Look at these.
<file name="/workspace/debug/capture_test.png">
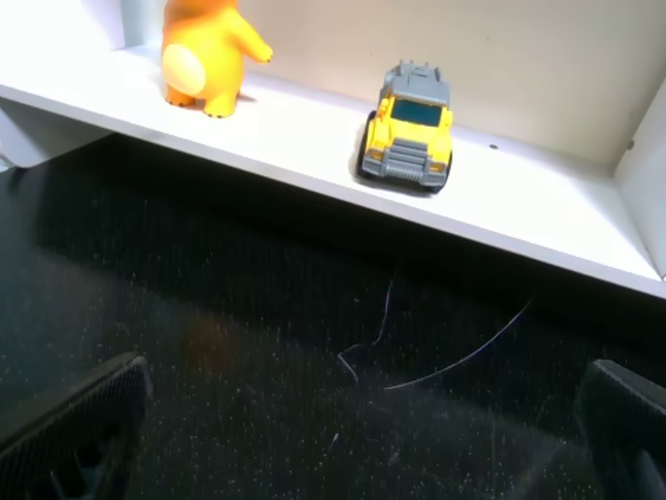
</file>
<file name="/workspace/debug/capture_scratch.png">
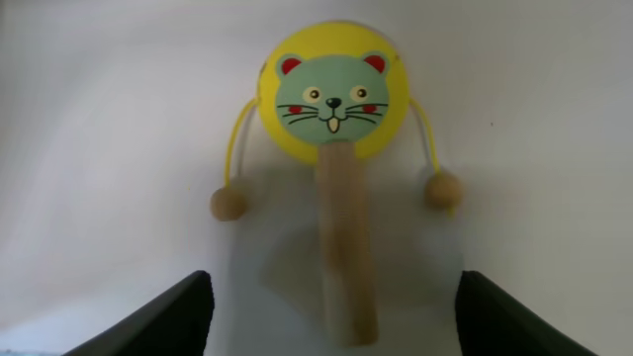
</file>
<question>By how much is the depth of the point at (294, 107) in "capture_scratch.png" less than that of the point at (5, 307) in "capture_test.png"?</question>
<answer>0.181 m</answer>
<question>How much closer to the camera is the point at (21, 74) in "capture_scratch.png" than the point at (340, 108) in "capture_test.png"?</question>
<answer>0.299 m</answer>
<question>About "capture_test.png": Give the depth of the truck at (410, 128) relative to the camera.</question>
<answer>0.290 m</answer>
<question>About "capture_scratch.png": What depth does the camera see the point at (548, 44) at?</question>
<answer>0.122 m</answer>
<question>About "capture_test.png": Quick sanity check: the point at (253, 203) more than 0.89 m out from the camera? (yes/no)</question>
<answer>no</answer>
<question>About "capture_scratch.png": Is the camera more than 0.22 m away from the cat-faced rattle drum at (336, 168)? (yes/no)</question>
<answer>no</answer>
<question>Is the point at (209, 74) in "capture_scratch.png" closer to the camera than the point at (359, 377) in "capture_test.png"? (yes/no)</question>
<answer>yes</answer>
